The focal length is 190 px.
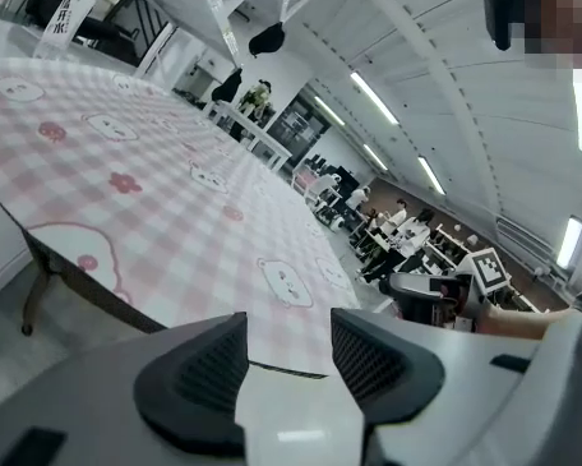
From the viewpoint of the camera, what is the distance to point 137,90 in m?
0.339

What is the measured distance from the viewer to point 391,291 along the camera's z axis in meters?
0.246

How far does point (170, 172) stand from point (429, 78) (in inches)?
127.71

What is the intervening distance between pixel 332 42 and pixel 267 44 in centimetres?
291.1

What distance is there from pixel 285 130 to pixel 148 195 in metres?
4.460

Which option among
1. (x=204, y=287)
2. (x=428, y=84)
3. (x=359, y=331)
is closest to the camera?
(x=359, y=331)

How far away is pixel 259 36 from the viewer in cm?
82.7

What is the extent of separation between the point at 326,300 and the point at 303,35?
4.519m

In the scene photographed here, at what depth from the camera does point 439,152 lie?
3004 mm

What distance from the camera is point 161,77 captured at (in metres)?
0.935

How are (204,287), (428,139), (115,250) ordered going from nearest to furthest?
(115,250)
(204,287)
(428,139)

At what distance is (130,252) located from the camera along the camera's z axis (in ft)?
0.383

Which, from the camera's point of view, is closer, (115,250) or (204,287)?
(115,250)

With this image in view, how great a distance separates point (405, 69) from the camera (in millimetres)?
1982

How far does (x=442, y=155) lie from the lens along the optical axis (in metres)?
3.015

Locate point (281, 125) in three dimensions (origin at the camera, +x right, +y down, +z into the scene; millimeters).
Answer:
(-210, -2433, 3965)

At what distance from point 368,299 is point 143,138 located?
292.3 cm

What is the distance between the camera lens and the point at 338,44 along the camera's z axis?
2.421 metres

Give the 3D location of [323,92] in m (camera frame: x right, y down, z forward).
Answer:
(0.788, -3.267, 3.793)

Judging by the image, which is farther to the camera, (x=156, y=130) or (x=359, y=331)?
(x=156, y=130)

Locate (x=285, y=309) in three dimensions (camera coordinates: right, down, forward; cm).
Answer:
(-0.6, 8.2, 20.1)

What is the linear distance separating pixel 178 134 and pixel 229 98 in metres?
0.961
